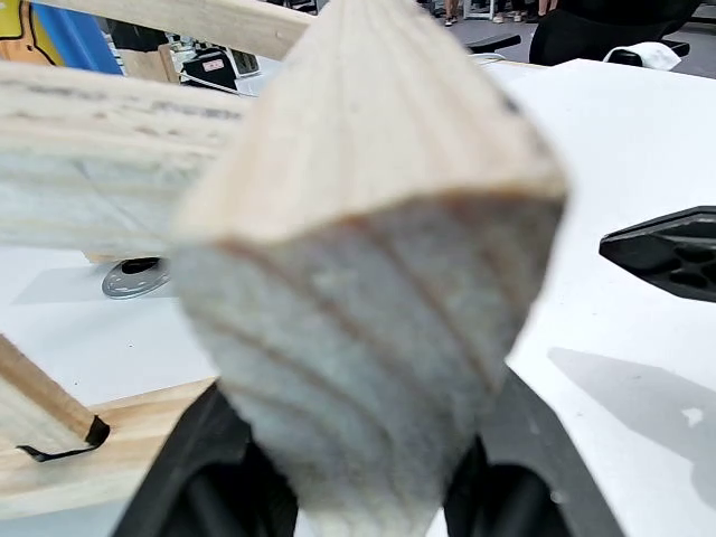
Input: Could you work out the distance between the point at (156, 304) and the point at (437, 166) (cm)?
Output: about 24.5 centimeters
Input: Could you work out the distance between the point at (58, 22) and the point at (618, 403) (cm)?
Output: about 52.7 centimeters
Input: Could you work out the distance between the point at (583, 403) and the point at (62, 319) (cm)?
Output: about 31.9 centimeters
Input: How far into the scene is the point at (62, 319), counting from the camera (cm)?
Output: about 23.6 centimeters
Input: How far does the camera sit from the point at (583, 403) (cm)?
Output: about 14.6 centimeters
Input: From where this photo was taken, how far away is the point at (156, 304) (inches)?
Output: about 9.1 inches
